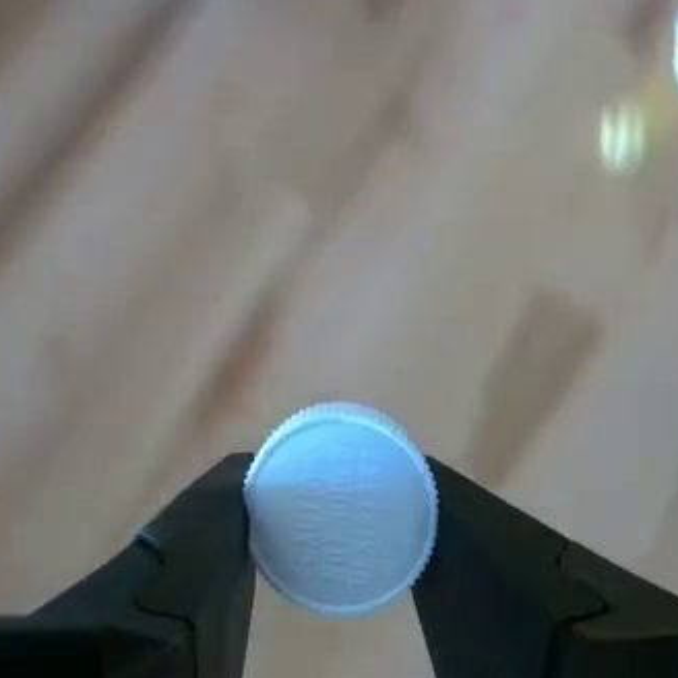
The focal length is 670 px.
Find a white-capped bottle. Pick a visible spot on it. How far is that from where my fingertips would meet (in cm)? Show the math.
Where the fingertips would meet: pixel (342, 488), depth: about 11.0 cm
White-capped bottle: pixel (340, 509), depth: about 8.8 cm
Forward = object depth - fingertip depth = 8.8 - 11.0 = -2.2 cm
Right of the fingertips: about -0.2 cm
Down from the fingertips: about -0.1 cm
Straight-line distance = sqrt(forward^2 + right^2 + down^2) = sqrt((-2.2)^2 + (-0.2)^2 + (-0.1)^2) = 2.2 cm
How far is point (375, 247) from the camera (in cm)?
26.9
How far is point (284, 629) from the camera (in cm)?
23.6
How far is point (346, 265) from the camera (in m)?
0.27
